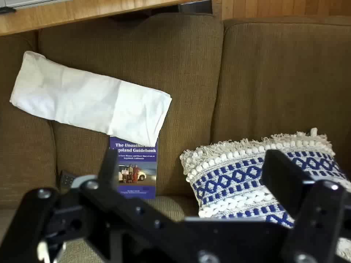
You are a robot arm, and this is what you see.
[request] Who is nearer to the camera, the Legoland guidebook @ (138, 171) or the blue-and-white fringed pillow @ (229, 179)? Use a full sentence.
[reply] The Legoland guidebook @ (138, 171) and the blue-and-white fringed pillow @ (229, 179) differ in depth, and the closer of them is the blue-and-white fringed pillow.
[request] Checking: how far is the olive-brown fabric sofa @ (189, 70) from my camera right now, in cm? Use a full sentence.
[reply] In camera coordinates, the olive-brown fabric sofa @ (189, 70) has a depth of 78.6 cm.
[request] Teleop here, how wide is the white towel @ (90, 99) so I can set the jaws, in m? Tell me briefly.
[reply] The white towel @ (90, 99) has a width of 0.179 m.
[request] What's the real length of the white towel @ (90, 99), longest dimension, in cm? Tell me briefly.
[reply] The length of the white towel @ (90, 99) is about 45.5 cm.
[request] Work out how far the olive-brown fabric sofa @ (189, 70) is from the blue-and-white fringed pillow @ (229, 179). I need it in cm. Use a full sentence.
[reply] From the olive-brown fabric sofa @ (189, 70) to the blue-and-white fringed pillow @ (229, 179) it is 33.5 cm.
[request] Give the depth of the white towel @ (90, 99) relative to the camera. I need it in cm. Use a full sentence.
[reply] The distance from the camera to the white towel @ (90, 99) is 81.1 cm.
